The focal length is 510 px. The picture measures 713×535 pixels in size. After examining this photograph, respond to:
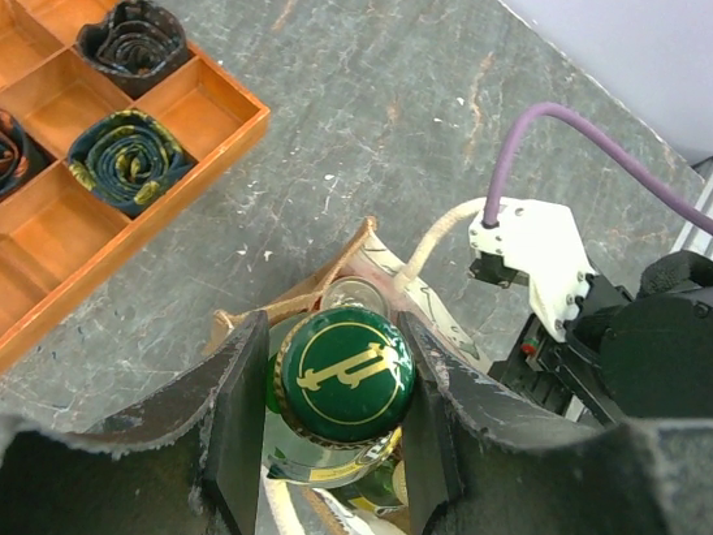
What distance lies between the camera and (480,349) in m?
0.532

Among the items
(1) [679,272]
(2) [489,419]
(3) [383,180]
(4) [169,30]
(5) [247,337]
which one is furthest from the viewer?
(3) [383,180]

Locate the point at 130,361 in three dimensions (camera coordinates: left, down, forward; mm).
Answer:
(196, 81, 436)

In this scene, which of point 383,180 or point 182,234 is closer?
point 182,234

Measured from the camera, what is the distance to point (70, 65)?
46.8 centimetres

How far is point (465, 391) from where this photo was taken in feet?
0.291

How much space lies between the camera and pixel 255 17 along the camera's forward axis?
57.8 cm

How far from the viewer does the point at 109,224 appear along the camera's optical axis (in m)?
0.459

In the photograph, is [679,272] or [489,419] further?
[679,272]

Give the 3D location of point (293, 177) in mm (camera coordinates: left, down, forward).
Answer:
(67, -95, 531)

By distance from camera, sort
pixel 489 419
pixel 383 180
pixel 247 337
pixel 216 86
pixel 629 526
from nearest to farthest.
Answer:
pixel 629 526, pixel 489 419, pixel 247 337, pixel 216 86, pixel 383 180

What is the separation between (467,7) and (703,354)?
62.9 cm

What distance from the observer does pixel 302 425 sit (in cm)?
10.6

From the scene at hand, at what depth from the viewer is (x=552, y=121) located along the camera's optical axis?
2.153 feet

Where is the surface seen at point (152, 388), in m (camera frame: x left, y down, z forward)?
(0.176, 0.104, 0.435)

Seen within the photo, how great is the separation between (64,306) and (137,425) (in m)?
0.406

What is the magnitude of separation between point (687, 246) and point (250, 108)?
22.13 inches

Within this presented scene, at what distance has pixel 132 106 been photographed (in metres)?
0.453

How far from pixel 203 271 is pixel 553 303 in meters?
0.318

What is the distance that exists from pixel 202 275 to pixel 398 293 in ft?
0.649

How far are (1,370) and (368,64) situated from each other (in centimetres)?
48.9

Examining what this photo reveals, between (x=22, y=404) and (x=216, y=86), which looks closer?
(x=22, y=404)

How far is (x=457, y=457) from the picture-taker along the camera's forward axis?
6.5 cm
